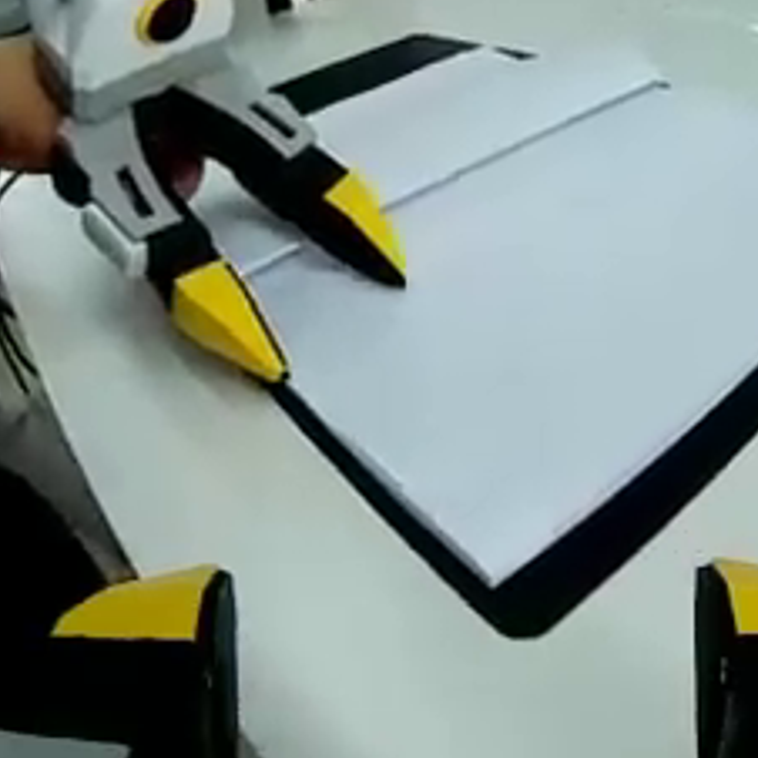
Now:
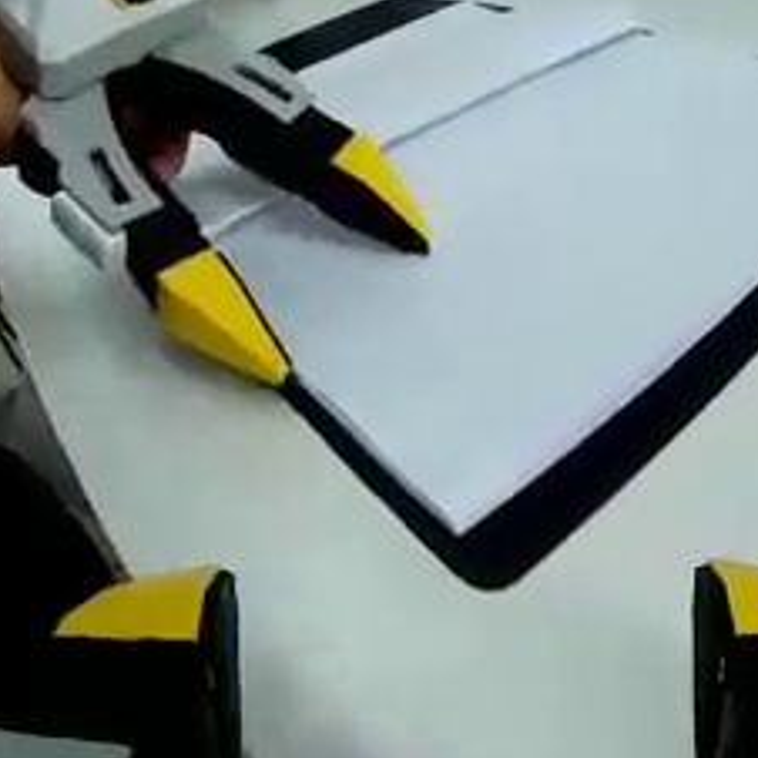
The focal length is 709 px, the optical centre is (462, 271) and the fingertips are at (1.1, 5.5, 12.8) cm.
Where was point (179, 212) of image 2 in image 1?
[196, 227]
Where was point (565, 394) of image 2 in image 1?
[592, 449]
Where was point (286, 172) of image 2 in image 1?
[287, 204]
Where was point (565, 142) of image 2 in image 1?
[584, 197]
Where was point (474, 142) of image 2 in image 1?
[494, 196]
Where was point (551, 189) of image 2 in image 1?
[572, 245]
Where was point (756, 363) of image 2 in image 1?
out of view
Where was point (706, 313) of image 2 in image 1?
[727, 374]
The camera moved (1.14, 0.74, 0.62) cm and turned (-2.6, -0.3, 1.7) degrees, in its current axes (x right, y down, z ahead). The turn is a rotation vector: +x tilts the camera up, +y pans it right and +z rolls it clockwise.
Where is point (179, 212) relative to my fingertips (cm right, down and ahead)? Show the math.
Match in image 1: (196, 227)
Lens distortion: too large to triangulate
Estimated depth ≈ 21.2 cm
Right of the camera ≈ -9.0 cm
Down from the camera ≈ -1.9 cm
From the fingertips = (right, down, depth) - fingertips = (-9.0, -1.9, 21.2) - (1.1, 5.5, 12.8) = (-10.1, -7.4, 8.4) cm
Between the fingers? no
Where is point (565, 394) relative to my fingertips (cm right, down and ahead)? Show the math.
Match in image 1: (592, 449)
Lens distortion: too large to triangulate
Estimated depth ≈ 19.3 cm
Right of the camera = (x - centre x) × depth / focal length = (565 - 462) × 19.3 / 709 = 2.8 cm
Down from the camera = (y - centre y) × depth / focal length = (394 - 271) × 19.3 / 709 = 3.3 cm
From the fingertips = (right, down, depth) - fingertips = (2.8, 3.3, 19.3) - (1.1, 5.5, 12.8) = (1.7, -2.2, 6.5) cm
Between the fingers? no
